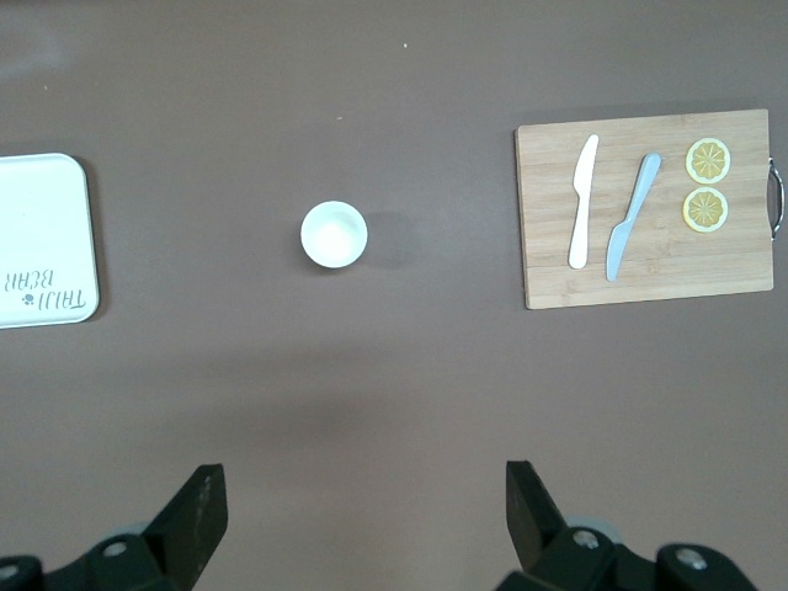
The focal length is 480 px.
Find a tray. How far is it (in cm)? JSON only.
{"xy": [43, 240], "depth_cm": 61.9}
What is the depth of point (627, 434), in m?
0.643
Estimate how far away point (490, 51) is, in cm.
61.7
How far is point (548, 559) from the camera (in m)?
0.100
